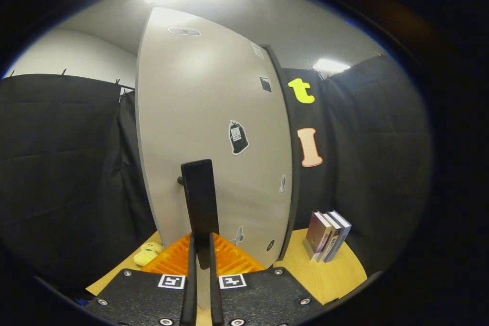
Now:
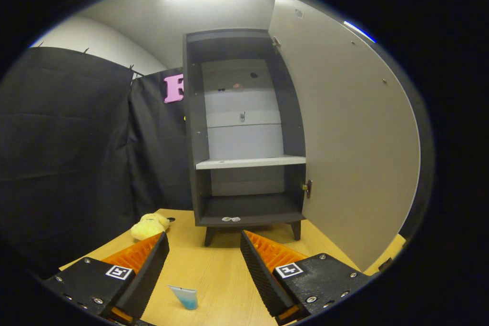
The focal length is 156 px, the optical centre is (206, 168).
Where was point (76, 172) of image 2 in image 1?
[80, 197]
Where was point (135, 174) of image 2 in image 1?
[131, 193]
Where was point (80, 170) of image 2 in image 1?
[83, 196]
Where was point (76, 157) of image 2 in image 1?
[78, 185]
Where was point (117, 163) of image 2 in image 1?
[113, 185]
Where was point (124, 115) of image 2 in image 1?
[116, 139]
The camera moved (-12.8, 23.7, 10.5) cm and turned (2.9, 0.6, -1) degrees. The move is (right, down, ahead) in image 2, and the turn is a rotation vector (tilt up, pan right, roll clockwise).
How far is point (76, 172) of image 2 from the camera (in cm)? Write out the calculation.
In image 1: (80, 197)
Lens distortion: too large to triangulate
Depth by eye ≈ 68.8 cm
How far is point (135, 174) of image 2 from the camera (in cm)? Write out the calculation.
In image 1: (131, 193)
Lens distortion: too large to triangulate
Depth by eye ≈ 105.0 cm
